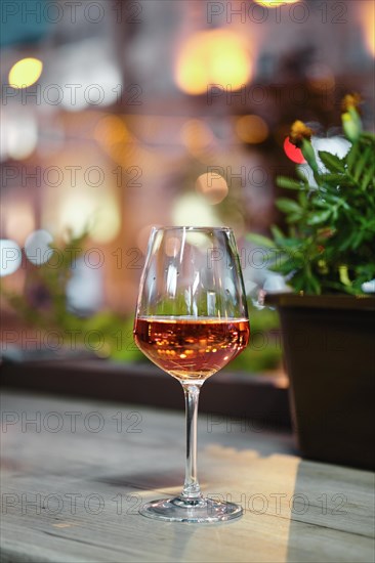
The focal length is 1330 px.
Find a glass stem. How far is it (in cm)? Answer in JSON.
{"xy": [191, 443], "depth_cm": 97.8}
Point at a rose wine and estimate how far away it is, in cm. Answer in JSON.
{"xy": [191, 343], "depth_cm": 97.6}
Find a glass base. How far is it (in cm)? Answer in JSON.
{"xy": [191, 510], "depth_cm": 97.0}
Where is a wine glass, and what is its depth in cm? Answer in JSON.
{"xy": [192, 337], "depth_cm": 97.4}
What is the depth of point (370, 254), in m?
1.191
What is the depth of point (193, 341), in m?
0.975
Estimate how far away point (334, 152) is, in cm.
118.7
